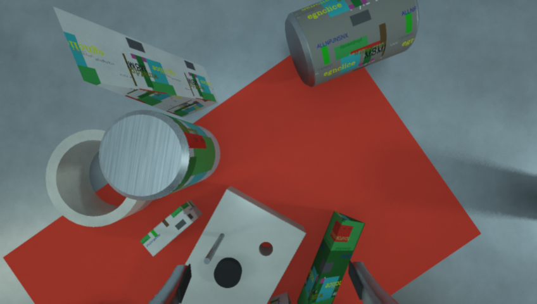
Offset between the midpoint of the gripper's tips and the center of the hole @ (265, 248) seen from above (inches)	1.8 inches
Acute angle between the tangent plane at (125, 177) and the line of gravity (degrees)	90°
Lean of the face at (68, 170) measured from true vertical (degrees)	0°
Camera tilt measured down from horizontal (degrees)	89°
